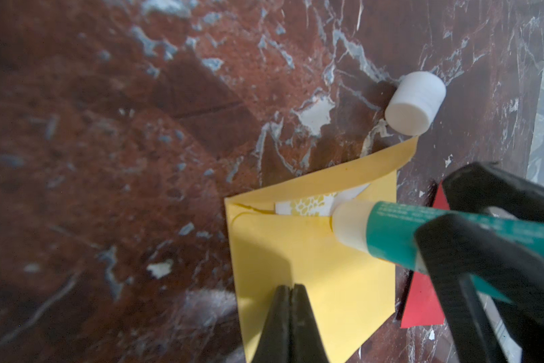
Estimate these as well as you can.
Determine whether the gripper is lined up with the glue stick at (373, 227) to a tolerance of 0.7 in.
Answer: no
What translation of the gripper, in its own frame, lands the fingertips on the yellow envelope at (286, 250), in inches? Tell me briefly.
Answer: About 0.1 in left, 0.6 in up and 0.3 in forward.
Forward gap along the gripper's axis between gripper tips and the small white plastic cap at (418, 97), in inches? Tell me briefly.
Answer: The small white plastic cap at (418, 97): 2.1 in.
How far does the camera sit from the glue stick at (373, 227), in inches? Tell me briefly.
Answer: Roughly 3.6 in from the viewpoint.
